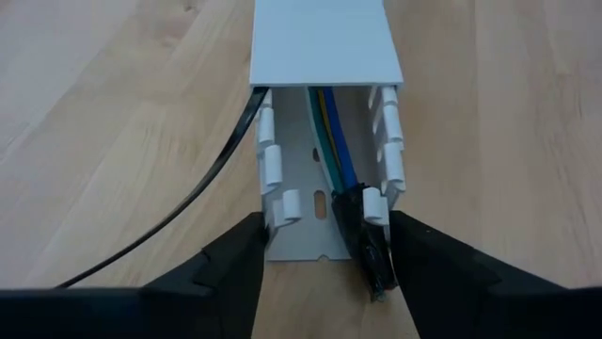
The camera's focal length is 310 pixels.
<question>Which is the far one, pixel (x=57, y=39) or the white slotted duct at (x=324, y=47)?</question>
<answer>pixel (x=57, y=39)</answer>
